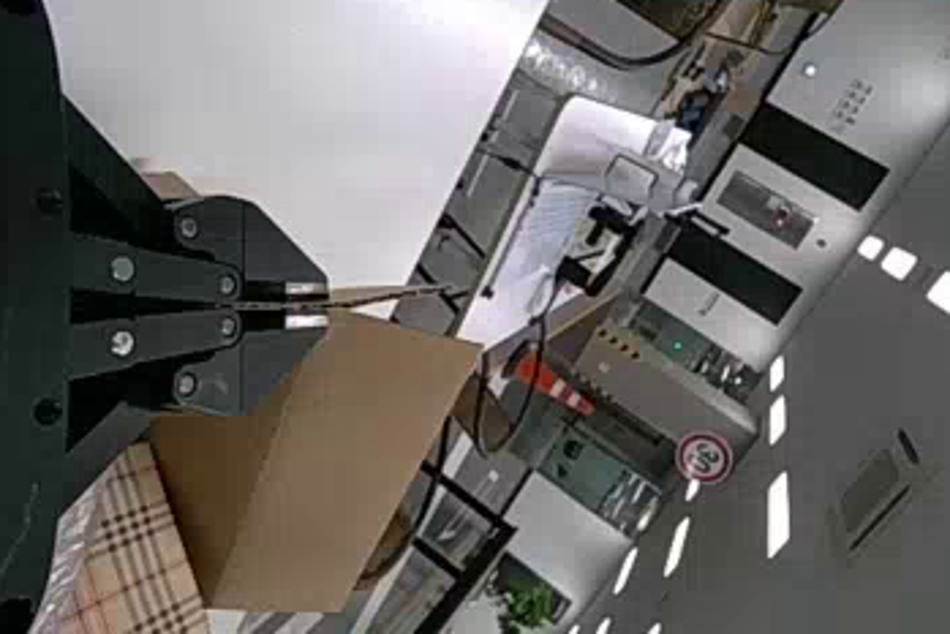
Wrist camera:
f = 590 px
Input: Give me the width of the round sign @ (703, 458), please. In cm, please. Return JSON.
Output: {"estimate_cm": 42.1}
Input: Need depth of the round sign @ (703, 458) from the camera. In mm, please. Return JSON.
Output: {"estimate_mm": 4902}
